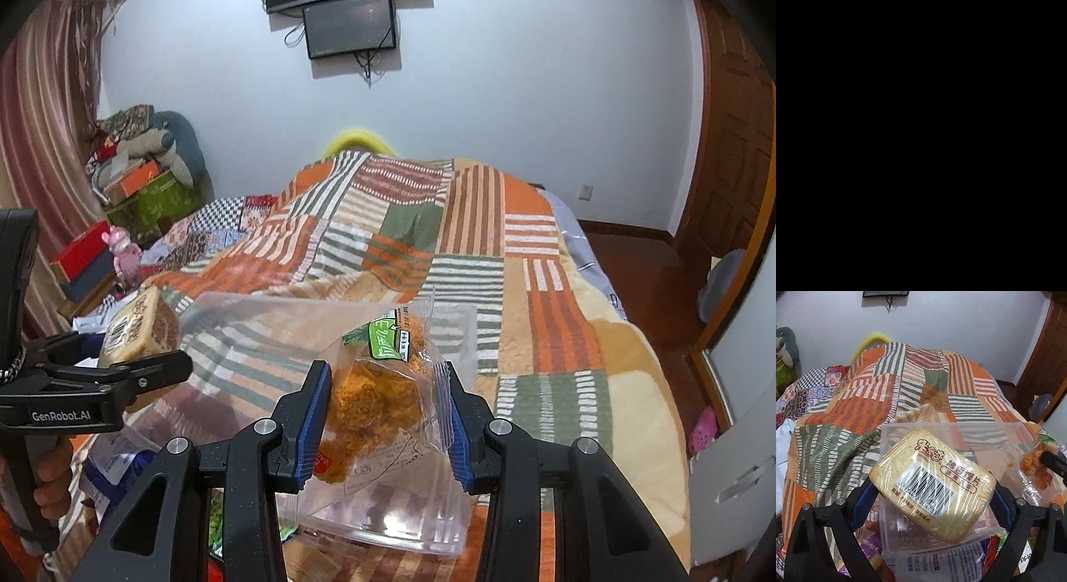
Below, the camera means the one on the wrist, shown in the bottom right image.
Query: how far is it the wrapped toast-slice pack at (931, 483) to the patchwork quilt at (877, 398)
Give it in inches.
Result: 13.4 inches.
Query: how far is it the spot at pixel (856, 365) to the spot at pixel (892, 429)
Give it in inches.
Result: 21.6 inches.
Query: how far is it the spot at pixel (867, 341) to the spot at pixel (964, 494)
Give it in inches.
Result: 56.8 inches.
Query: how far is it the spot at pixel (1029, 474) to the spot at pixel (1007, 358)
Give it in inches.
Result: 82.3 inches.
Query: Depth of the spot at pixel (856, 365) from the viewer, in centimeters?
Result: 53.5 centimeters.
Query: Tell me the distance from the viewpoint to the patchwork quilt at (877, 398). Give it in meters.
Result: 0.365 meters.
